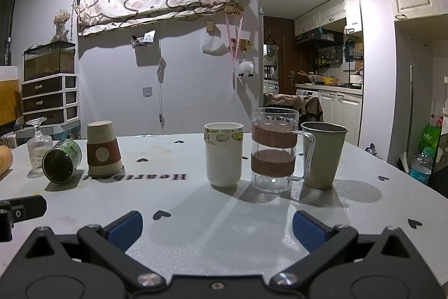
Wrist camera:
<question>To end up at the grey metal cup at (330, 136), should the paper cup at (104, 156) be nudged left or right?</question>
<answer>Right.</answer>
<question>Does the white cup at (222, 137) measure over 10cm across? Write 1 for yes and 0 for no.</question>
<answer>0</answer>
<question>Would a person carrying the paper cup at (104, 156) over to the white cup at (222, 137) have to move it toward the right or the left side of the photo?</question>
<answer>Right.</answer>
